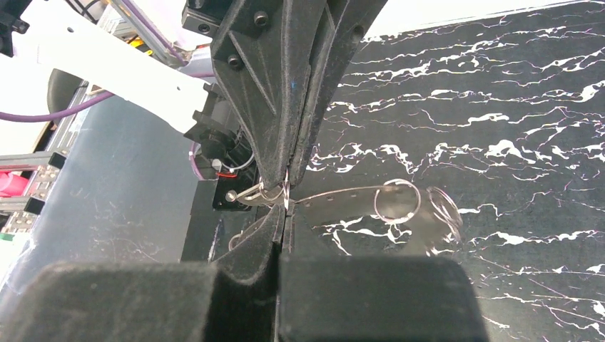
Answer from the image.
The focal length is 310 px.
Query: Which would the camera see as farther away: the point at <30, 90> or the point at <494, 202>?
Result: the point at <30, 90>
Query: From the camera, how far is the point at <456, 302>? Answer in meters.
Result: 0.031 meters
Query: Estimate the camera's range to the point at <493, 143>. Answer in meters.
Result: 0.426 meters
